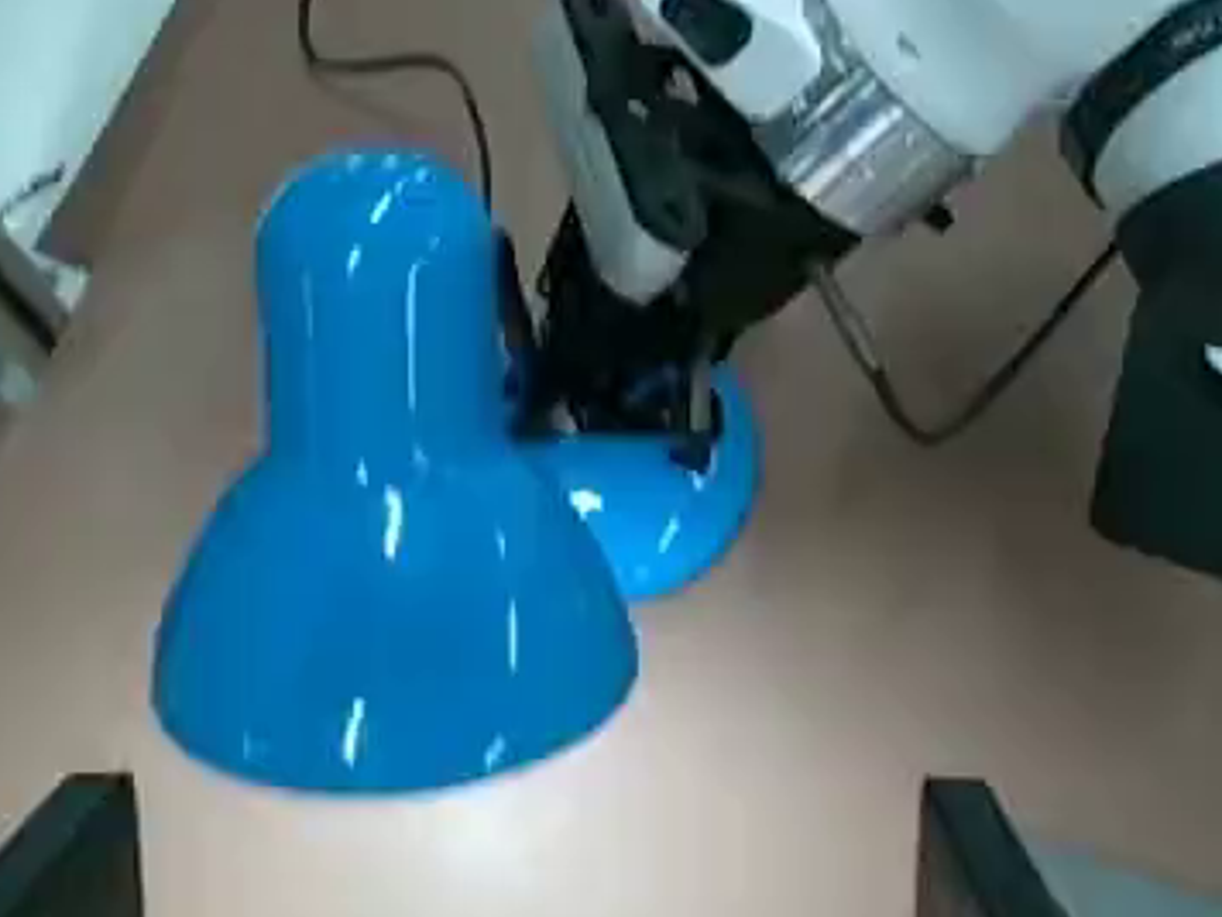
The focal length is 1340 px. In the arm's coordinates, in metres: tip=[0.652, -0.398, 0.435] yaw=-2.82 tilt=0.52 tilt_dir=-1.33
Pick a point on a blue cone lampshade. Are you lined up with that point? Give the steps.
Blue cone lampshade: at (389, 520)
Where the gripper would land: (558, 879)
Gap right in the picture ≈ -0.037 m
Gap up in the picture ≈ 0.067 m
Picture right, in the arm's axes = (cos(yaw), sin(yaw)) = (cos(-2.82), sin(-2.82)) = (-0.949, -0.316)
Picture up, in the arm's axes = (-sin(yaw), cos(yaw)) = (0.316, -0.949)
Move = gap right × picture right + gap up × picture up = -0.037 × (-0.949, -0.316) + 0.067 × (0.316, -0.949) = (0.056, -0.052) m
Target = tip + move = (0.652, -0.398) + (0.056, -0.052) = (0.708, -0.450) m
Length of the move = √(0.056² + (-0.052)²) = 0.076 m
Lined up (within 0.02 m)? 0.076 ≥ 0.02, so no
